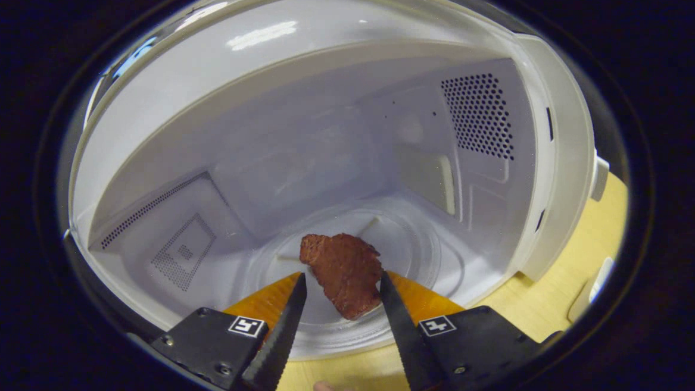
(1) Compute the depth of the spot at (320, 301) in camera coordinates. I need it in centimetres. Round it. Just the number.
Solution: 16
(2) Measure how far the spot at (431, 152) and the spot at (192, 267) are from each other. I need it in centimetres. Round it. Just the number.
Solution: 31
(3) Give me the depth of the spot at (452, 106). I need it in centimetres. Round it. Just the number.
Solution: 11
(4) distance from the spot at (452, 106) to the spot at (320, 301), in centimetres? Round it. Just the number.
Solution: 23
